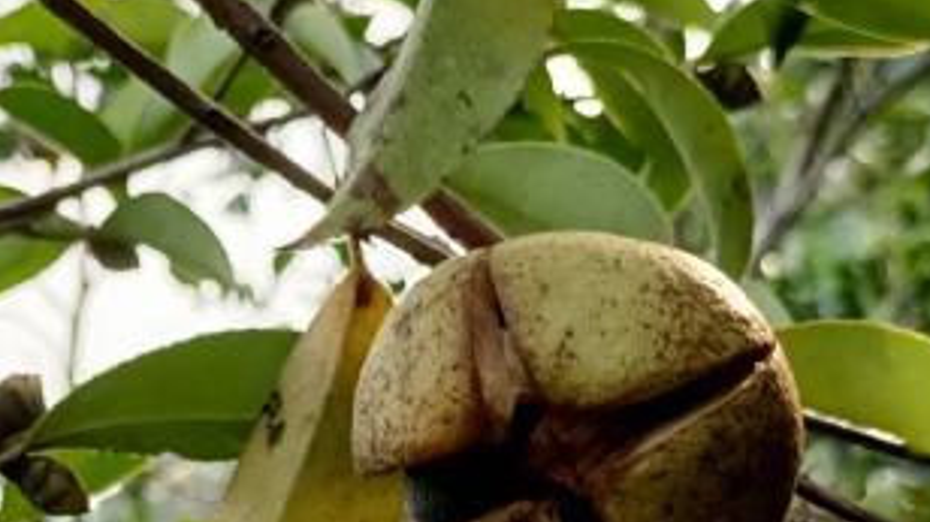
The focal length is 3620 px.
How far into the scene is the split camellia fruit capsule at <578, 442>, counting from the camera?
About 31.0 cm.

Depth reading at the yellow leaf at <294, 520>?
About 33.5 cm.

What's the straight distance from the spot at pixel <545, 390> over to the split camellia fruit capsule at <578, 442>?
About 0.5 cm.

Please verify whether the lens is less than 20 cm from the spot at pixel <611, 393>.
No.

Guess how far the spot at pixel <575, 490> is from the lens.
About 31.4 cm.

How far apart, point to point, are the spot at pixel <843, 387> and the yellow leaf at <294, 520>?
About 5.8 cm.

